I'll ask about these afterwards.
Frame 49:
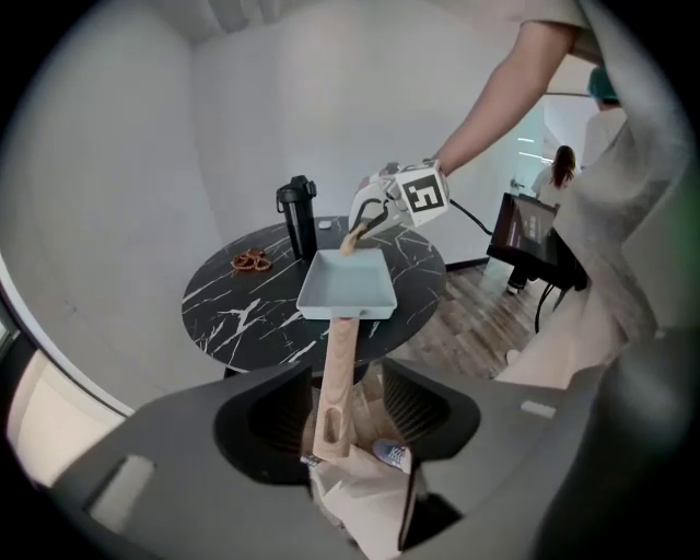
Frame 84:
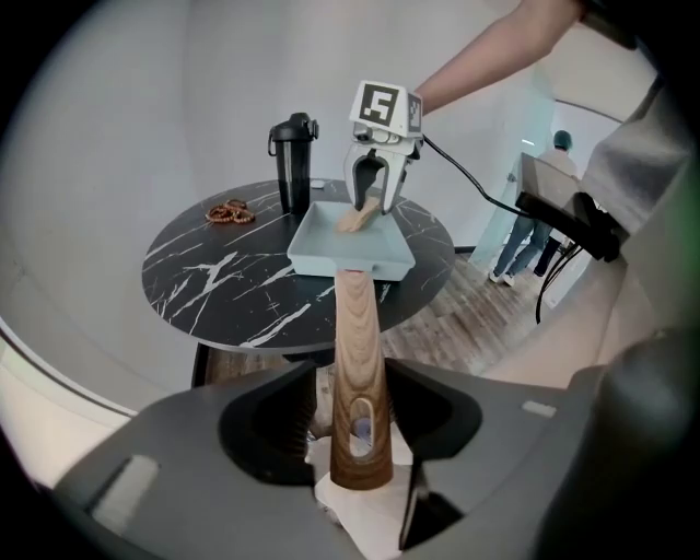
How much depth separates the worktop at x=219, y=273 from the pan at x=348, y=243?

7.7 cm.

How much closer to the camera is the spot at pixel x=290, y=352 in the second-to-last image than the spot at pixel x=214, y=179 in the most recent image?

47.3 cm.

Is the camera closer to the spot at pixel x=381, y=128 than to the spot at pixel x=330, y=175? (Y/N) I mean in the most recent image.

Y.

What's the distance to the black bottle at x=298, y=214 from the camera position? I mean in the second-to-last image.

38.3 cm.

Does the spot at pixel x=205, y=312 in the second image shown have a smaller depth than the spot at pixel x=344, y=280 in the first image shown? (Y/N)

Y.

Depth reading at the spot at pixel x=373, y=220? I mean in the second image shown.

31.9 cm.

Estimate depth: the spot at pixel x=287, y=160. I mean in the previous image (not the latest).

79.4 cm.

